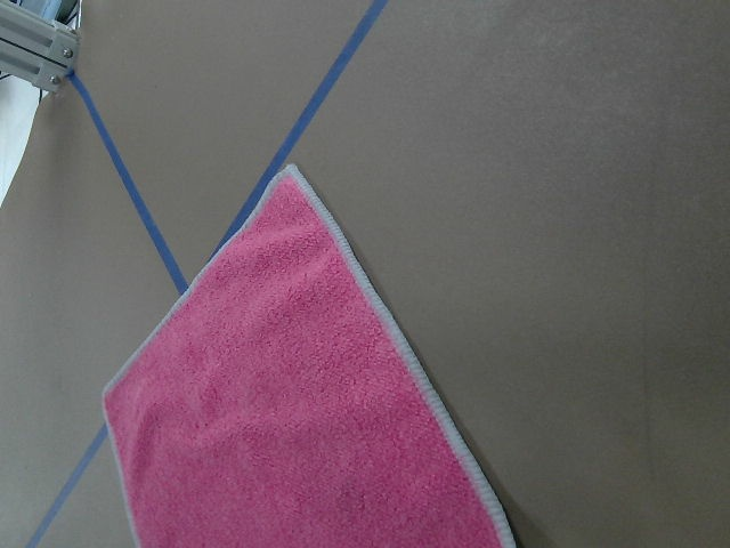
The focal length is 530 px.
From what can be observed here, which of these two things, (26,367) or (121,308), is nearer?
(121,308)

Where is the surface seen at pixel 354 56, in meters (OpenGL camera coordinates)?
(-0.005, 0.099, -0.241)

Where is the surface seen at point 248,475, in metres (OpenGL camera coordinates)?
(-0.053, -0.091, -0.236)

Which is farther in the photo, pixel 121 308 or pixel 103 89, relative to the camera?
pixel 103 89

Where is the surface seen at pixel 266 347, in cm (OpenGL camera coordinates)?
(-4.5, -3.5, -24.1)

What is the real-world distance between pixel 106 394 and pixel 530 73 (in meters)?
0.30

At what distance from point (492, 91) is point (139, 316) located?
0.24 m

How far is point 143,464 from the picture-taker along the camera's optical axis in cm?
28.9

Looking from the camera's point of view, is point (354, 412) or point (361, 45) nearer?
point (354, 412)

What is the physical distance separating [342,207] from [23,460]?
342 mm

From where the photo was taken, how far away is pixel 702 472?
0.458 ft

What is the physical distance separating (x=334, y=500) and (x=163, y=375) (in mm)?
135

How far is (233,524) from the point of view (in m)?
0.24

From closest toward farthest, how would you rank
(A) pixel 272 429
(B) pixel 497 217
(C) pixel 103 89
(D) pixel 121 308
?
(B) pixel 497 217 → (A) pixel 272 429 → (D) pixel 121 308 → (C) pixel 103 89

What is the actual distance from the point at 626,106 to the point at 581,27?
0.03 m

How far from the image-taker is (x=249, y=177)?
275mm

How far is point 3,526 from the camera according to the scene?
0.40 m

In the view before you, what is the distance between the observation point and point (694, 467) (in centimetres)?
14.1

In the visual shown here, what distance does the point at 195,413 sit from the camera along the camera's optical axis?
26.5cm

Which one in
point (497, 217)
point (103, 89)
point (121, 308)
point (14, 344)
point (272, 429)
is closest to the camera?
point (497, 217)

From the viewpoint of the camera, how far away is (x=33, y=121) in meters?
0.48

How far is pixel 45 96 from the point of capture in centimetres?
47.2

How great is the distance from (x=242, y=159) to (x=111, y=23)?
22.7 centimetres
